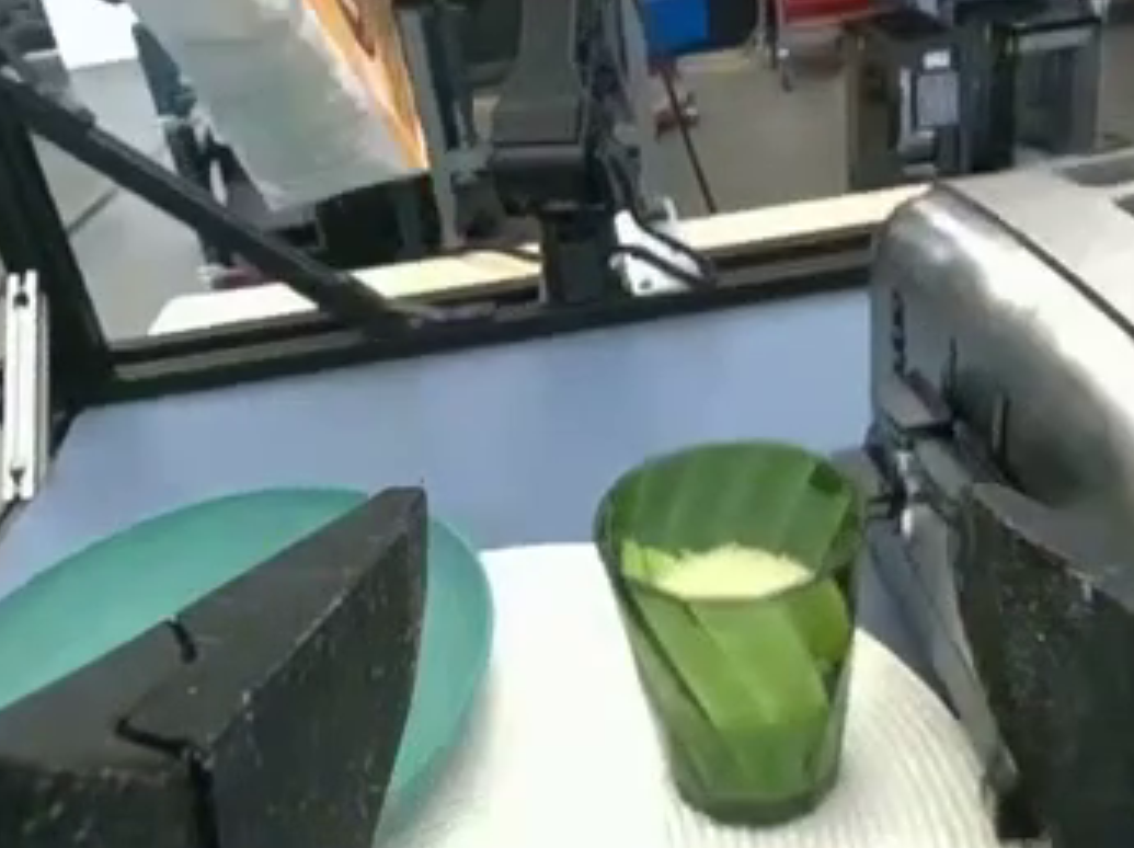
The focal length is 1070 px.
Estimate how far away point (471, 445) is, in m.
0.626
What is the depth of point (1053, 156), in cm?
294.3
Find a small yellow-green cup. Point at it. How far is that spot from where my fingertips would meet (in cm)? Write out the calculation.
Where the fingertips would meet: pixel (686, 526), depth: about 10.9 cm
Small yellow-green cup: pixel (737, 616), depth: about 31.2 cm
Forward = object depth - fingertip depth = 31.2 - 10.9 = 20.3 cm
Right of the fingertips: about 3.5 cm
Down from the fingertips: about 6.1 cm
Straight-line distance = sqrt(forward^2 + right^2 + down^2) = sqrt(20.3^2 + 3.5^2 + 6.1^2) = 21.5 cm
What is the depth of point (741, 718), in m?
0.335
